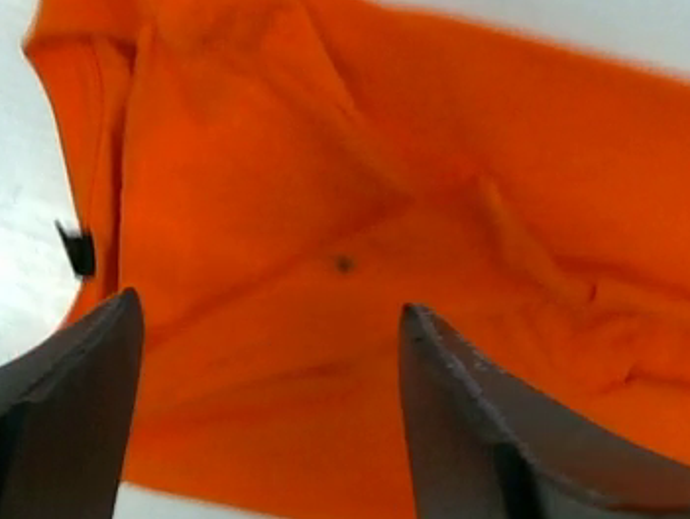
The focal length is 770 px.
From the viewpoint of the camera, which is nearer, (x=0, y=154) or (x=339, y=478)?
(x=0, y=154)

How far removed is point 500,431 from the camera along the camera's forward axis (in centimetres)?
8.6

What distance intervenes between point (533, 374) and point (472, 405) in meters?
0.239

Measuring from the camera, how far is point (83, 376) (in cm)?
10.7

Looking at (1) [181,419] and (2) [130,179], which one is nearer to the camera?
(2) [130,179]

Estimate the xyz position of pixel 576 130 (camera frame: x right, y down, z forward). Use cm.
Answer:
(9.1, -5.1, 30.5)

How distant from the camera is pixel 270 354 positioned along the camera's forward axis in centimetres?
28.5

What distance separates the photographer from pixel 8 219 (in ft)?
0.935

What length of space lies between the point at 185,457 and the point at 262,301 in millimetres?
75

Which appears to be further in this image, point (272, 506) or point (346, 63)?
point (272, 506)

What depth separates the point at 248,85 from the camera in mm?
270

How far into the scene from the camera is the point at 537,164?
1.000 ft

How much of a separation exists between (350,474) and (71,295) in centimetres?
13.4

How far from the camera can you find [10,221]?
28.5 centimetres

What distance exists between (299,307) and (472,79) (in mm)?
109

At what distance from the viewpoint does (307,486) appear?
0.320 meters

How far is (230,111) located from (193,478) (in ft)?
0.487

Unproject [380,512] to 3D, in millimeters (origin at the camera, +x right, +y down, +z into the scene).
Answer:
(14, 106, 329)

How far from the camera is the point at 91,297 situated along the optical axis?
0.281 m

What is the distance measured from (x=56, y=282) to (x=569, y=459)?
25.3cm

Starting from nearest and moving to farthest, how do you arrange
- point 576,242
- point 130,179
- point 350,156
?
1. point 130,179
2. point 350,156
3. point 576,242

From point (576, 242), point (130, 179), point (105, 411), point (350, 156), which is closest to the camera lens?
point (105, 411)

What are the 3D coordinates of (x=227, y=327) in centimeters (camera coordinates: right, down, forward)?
(-4.3, 2.5, 28.0)
